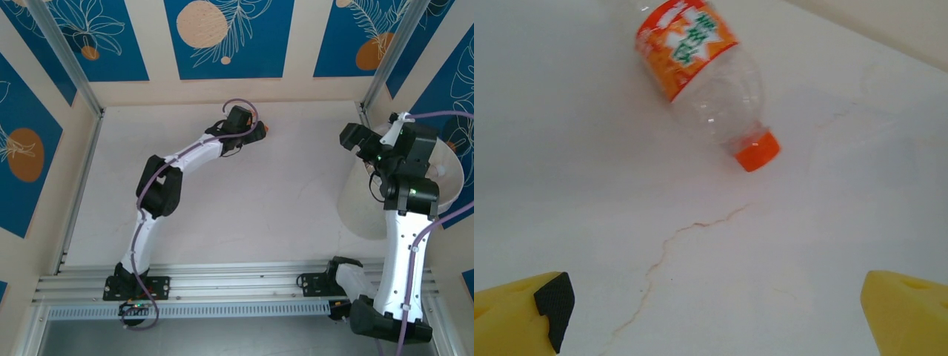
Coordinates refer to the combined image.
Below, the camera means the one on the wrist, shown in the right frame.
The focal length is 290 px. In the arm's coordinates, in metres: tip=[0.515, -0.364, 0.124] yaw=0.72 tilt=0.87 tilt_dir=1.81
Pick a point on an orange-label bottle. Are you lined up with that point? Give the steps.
Orange-label bottle: at (699, 67)
Going straight down, the gripper lands at: (639, 278)
Gap right in the picture ≈ 0.012 m
Gap up in the picture ≈ 0.113 m
Picture right, in the arm's axes = (cos(yaw), sin(yaw)) = (cos(0.72), sin(0.72)) = (0.752, 0.659)
Picture up, in the arm's axes = (-sin(yaw), cos(yaw)) = (-0.659, 0.752)
Move = gap right × picture right + gap up × picture up = 0.012 × (0.752, 0.659) + 0.113 × (-0.659, 0.752) = (-0.065, 0.093) m
New position = tip + move = (0.515, -0.364) + (-0.065, 0.093) = (0.450, -0.271) m
Length of the move = √((-0.065)² + 0.093²) = 0.113 m
Lined up (within 0.02 m)? 0.113 ≥ 0.02, so no
